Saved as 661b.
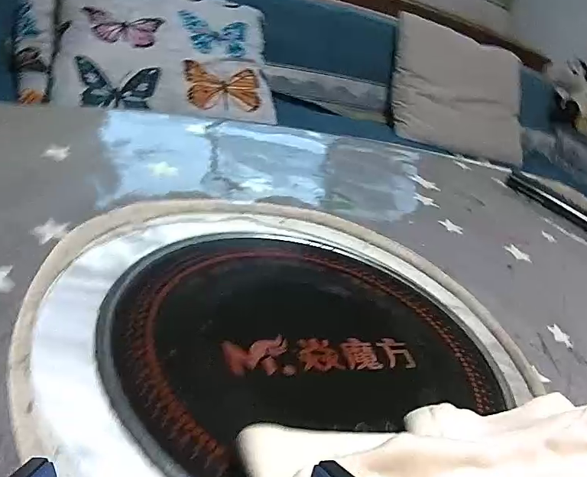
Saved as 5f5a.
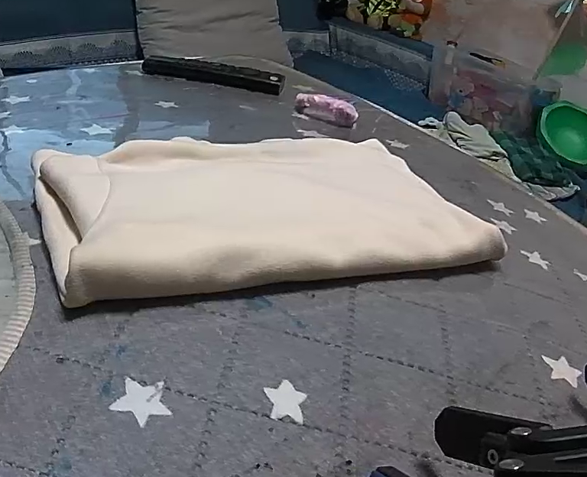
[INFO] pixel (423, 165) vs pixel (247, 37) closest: Pixel (423, 165)
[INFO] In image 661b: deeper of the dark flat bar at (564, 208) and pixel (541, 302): The dark flat bar at (564, 208)
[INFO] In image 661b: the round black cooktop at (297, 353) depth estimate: 30 cm
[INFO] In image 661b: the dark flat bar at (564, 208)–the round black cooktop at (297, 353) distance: 51 cm
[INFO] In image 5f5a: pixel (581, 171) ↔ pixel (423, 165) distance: 149 cm
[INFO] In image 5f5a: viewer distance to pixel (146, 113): 51 cm
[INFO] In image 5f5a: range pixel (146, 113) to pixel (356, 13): 207 cm
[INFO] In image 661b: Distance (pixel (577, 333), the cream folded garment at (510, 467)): 21 cm
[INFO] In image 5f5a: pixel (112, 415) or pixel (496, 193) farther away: Pixel (496, 193)
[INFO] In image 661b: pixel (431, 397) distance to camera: 30 cm
